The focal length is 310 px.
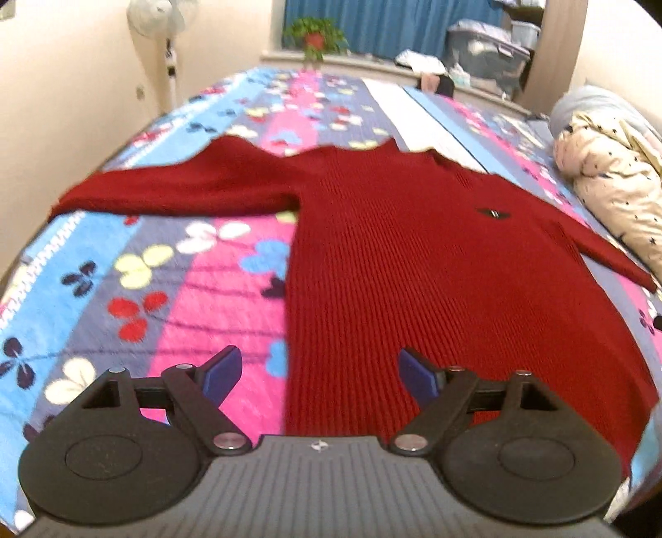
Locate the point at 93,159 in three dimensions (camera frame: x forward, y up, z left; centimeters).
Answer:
(121.8, 62.8, 121.5)

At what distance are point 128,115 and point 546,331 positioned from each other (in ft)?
6.906

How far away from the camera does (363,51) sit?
6.657 feet

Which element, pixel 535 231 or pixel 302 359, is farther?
pixel 535 231

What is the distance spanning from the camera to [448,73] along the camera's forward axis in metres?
1.718

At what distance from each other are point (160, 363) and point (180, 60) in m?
2.078

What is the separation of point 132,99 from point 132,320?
6.206 ft

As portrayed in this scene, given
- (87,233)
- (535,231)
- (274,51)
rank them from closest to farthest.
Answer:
(87,233), (535,231), (274,51)

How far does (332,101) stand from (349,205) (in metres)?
0.659

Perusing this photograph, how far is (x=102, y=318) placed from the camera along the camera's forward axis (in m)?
0.235

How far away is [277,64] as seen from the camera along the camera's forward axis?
64.18 inches

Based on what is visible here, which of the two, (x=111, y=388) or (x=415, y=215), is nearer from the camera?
(x=111, y=388)

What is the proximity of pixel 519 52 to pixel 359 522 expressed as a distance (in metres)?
2.582

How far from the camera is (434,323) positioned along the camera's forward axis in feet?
0.907

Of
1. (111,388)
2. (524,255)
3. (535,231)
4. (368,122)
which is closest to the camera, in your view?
(111,388)

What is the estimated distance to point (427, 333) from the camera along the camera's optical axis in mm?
267

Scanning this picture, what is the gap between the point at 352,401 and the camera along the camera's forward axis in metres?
0.218

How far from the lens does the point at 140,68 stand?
4.395ft

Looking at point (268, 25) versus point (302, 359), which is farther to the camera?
point (268, 25)

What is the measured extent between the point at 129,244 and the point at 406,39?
264.2cm

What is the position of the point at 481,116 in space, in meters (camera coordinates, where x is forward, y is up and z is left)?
(1.191, 0.775, -0.769)

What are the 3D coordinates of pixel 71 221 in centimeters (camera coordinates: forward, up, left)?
(32.4, 8.0, 35.3)

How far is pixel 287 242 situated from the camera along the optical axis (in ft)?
1.130
